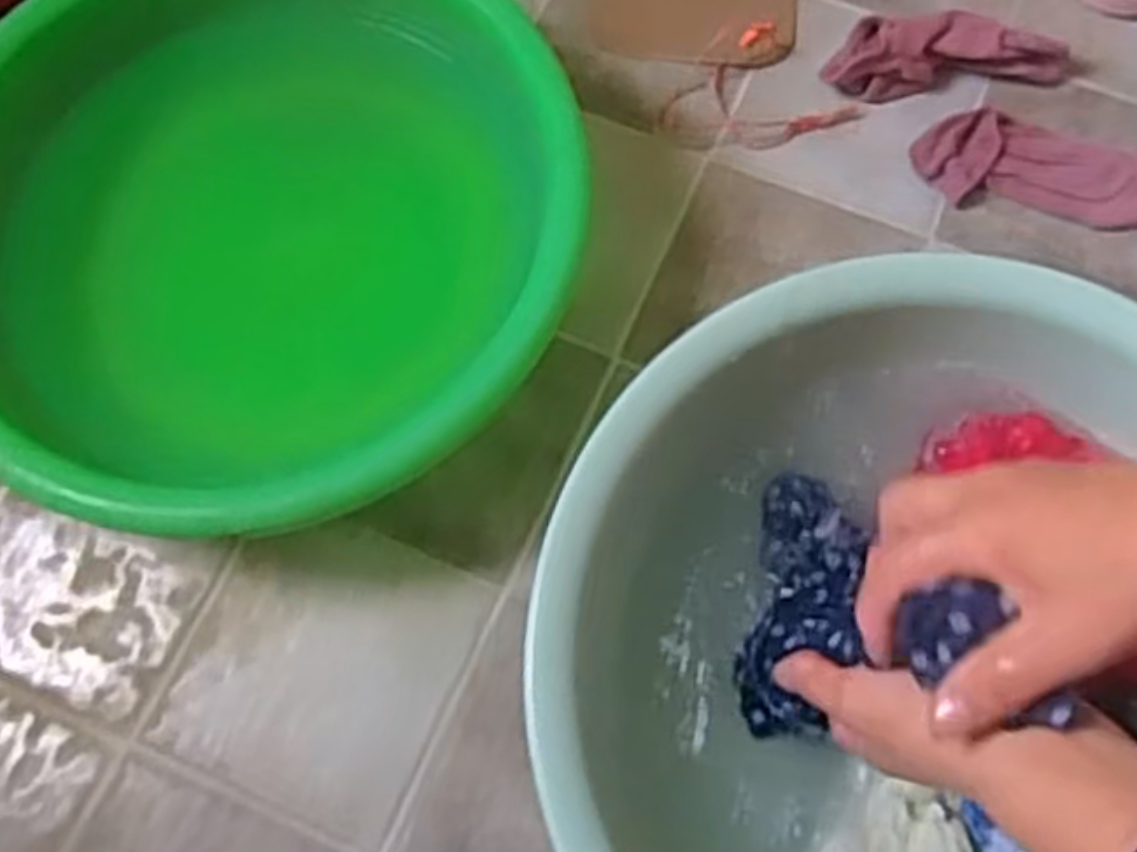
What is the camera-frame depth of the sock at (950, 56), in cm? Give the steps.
Edges: (820, 76), (1069, 49)
Actual span across the line of sight ~ 16.6 cm
Span in pixels = sqrt((1069 - 820)**2 + (76 - 49)**2) = 250 px
Focal length ~ 1220 px
Depth = focal length * actual span / span in pixels = 1220 * 16.6 / 250 = 81.0 cm
